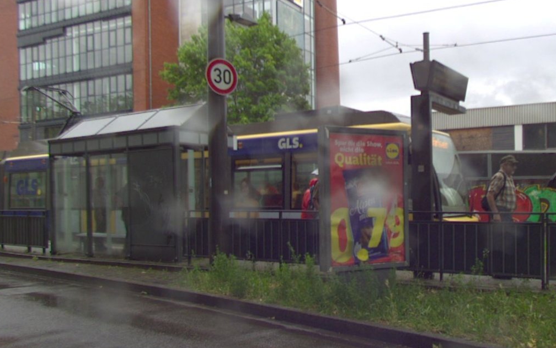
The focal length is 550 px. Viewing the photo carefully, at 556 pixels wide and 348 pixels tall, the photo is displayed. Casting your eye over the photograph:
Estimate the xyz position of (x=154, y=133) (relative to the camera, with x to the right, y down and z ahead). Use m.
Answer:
(-2.36, -0.76, 11.11)

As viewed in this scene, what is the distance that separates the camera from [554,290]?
6.35m

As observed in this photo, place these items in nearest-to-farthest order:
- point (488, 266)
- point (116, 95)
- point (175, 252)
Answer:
point (488, 266)
point (175, 252)
point (116, 95)

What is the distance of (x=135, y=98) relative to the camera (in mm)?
39757

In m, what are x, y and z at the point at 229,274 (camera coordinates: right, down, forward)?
(-0.69, 1.43, 8.07)

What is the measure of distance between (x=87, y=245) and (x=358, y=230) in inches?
288

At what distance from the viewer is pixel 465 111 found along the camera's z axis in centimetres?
921

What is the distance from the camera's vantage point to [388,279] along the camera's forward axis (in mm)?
7101

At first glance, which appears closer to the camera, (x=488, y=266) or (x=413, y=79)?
(x=488, y=266)

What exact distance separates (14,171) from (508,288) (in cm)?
1747

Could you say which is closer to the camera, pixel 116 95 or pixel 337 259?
pixel 337 259

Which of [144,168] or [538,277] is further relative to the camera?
[144,168]

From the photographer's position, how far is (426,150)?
25.8 feet

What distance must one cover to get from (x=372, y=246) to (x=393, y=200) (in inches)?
26.8

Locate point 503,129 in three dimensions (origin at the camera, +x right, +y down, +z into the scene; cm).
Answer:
(950, -182, 2238)

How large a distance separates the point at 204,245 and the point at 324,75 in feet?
14.5

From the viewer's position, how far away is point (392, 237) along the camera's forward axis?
735 centimetres

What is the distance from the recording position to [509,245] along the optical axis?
7036mm

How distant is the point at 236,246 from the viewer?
9.81m

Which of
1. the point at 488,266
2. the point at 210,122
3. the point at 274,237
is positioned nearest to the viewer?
the point at 488,266

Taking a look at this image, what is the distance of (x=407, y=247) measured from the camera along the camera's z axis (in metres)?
7.41

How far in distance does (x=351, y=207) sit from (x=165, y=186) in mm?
4896

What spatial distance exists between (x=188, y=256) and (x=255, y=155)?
3.35 metres
